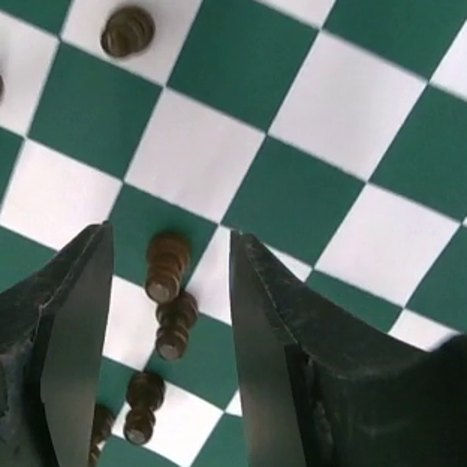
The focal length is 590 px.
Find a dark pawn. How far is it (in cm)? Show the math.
Position in the image: (144, 391)
Endpoints: (135, 443), (149, 372)
Apparent span = √((149 - 135)² + (443 - 372)²) = 72 px
Actual span ≈ 2.7 cm
Distance = focal length × actual span / apparent span = 590 × 2.7 / 72 = 22.1 cm
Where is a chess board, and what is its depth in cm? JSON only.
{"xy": [394, 78], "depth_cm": 18.2}
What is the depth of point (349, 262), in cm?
20.7
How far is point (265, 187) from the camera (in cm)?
19.9
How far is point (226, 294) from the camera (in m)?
0.216
